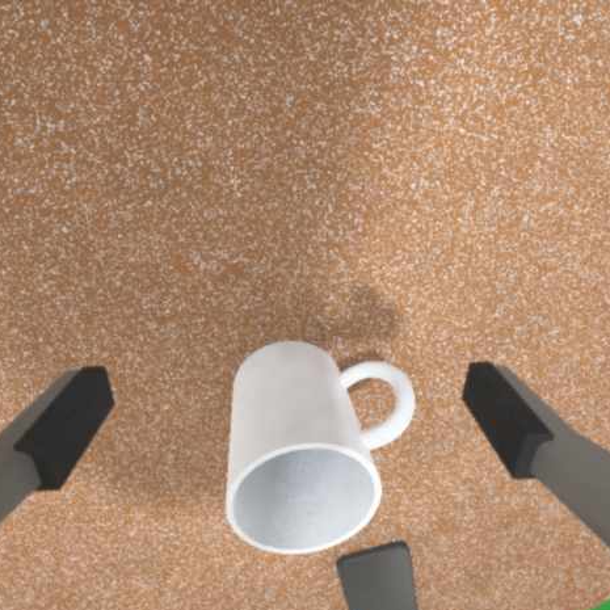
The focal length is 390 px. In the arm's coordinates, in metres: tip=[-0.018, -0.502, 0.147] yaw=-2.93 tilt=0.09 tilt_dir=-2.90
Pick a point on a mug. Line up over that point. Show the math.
Mug: at (298, 415)
Spot straight below the gripper: (268, 244)
Gap right in the image ≈ 0.009 m
Gap up in the image ≈ -0.067 m
Image right, in the arm's axes = (cos(yaw), sin(yaw)) = (cos(-2.93), sin(-2.93)) = (-0.978, -0.210)
Image up, in the arm's axes = (-sin(yaw), cos(yaw)) = (0.210, -0.978)
Move = gap right · image right + gap up · image up = 0.009 · (-0.978, -0.210) + (-0.067) · (0.210, -0.978) = (-0.023, 0.064) m
Goal = tip + move = (-0.018, -0.502) + (-0.023, 0.064) = (-0.041, -0.438) m
Distance to move = √((-0.023)² + 0.064²) = 0.068 m
Lined up before moving (within 0.02 m)? 0.068 ≥ 0.02, so no
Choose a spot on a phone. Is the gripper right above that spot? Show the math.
Phone: at (379, 587)
Spot straight below the gripper: (268, 244)
Gap right in the image ≈ 0.097 m
Gap up in the image ≈ -0.348 m
Image right, in the arm's axes = (cos(yaw), sin(yaw)) = (cos(-2.93), sin(-2.93)) = (-0.978, -0.210)
Image up, in the arm's axes = (-sin(yaw), cos(yaw)) = (0.210, -0.978)
Move = gap right · image right + gap up · image up = 0.097 · (-0.978, -0.210) + (-0.348) · (0.210, -0.978) = (-0.168, 0.320) m
Goal = tip + move = (-0.018, -0.502) + (-0.168, 0.320) = (-0.186, -0.182) m
Distance to move = √((-0.168)² + 0.320²) = 0.361 m
Lined up (within 0.02 m)? 0.361 ≥ 0.02, so no
